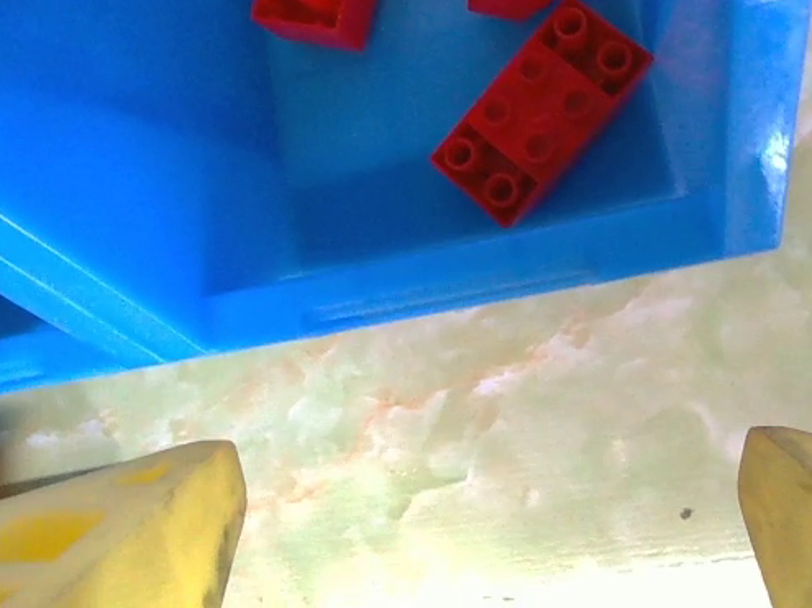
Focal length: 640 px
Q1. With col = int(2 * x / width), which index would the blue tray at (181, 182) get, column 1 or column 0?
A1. column 0

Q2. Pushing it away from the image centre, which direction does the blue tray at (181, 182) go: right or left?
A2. left

